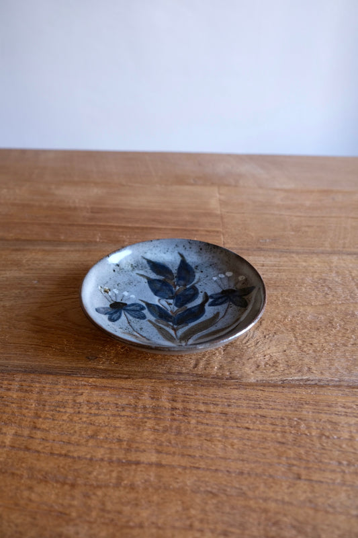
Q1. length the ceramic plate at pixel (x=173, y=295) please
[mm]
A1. It's 160 mm long.

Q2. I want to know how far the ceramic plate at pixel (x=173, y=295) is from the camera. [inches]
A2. 26.8 in, roughly.

